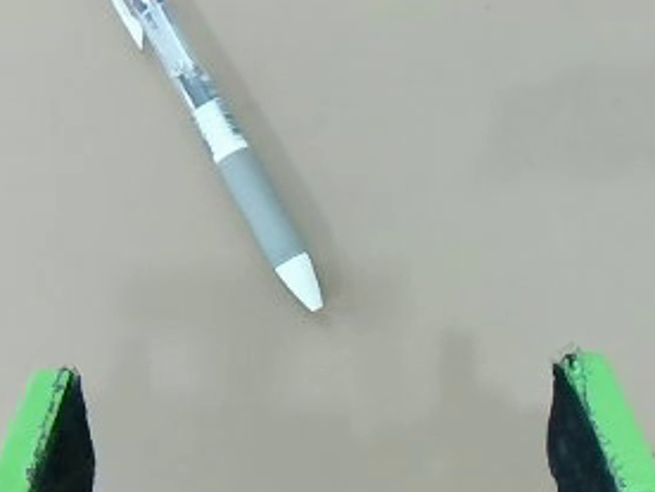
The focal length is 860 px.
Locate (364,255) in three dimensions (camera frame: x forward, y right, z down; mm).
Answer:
(248, 11, 3)

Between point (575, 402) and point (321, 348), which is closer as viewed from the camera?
point (575, 402)

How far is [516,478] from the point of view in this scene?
24.4 cm

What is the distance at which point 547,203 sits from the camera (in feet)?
0.797

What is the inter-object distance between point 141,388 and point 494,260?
0.111m

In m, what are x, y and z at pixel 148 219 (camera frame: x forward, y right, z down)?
(0.254, -0.054, -0.007)

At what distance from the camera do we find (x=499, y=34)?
244mm

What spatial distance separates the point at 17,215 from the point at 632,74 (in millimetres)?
193

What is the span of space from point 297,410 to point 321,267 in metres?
0.043

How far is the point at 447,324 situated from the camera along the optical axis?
246 mm

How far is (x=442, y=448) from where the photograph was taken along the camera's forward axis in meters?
0.246

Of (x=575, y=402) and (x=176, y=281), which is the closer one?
(x=575, y=402)

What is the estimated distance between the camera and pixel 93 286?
25.6 centimetres

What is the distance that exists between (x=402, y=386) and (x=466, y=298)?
0.103ft

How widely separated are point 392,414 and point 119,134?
0.117 meters

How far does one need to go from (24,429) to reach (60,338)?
0.461 ft

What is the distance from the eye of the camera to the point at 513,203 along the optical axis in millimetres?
244

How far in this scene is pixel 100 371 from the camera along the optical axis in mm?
256

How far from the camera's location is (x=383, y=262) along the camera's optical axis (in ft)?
0.812

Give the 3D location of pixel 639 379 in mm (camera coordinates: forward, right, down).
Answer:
(240, 91, 40)
